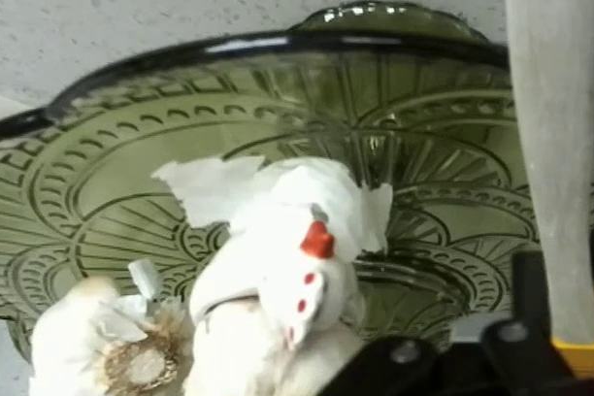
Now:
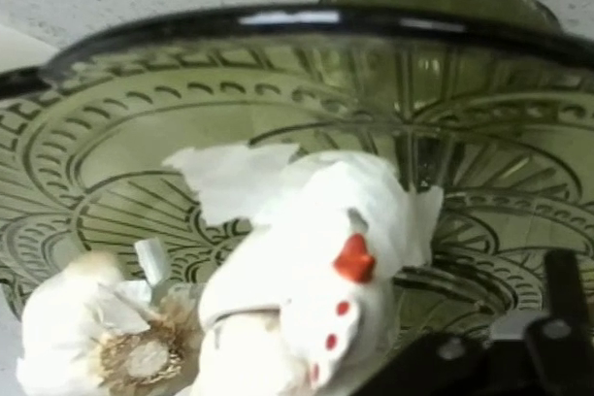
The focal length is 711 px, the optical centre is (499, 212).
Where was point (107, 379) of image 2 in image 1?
[111, 386]
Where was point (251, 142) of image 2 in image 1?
[224, 157]
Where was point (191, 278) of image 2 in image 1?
[180, 293]
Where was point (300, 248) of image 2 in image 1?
[271, 241]
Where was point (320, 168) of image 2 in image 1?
[284, 172]
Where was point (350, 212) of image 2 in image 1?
[312, 207]
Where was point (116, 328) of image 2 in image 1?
[117, 339]
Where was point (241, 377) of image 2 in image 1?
[230, 352]
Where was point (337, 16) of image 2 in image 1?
[286, 39]
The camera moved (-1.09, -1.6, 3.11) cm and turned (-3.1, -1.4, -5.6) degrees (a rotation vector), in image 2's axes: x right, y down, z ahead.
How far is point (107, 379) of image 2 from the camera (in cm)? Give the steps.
Same point in image 1: (111, 386)
Lens distortion: small
With the camera's turn undone = (111, 386) rotated by (3.1, 1.4, 5.6) degrees = (124, 307)
Disparity in y = 307 − 379 = -72 px
Pixels from centre = 307 − 212 = 95 px
Depth = (focal length × move down − pixels from centre × move ahead) / disparity = (711 × (-1.6) − 95 × 3.11) / (-72) = (-1137.6 − 295.45) / (-72) = -1433.05 / (-72) = 19.9 cm
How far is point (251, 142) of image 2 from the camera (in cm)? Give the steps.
Same point in image 1: (224, 157)
Lens distortion: small
With the camera's turn undone = (224, 157) rotated by (3.1, 1.4, 5.6) degrees = (251, 93)
Disparity in y = 93 − 142 = -49 px
Pixels from centre = 93 − 212 = -119 px
Depth = (focal length × move down − pixels from centre × move ahead) / disparity = (711 × (-1.6) − (-119) × 3.11) / (-49) = (-1137.6 − (-370.09)) / (-49) = -767.51 / (-49) = 15.7 cm
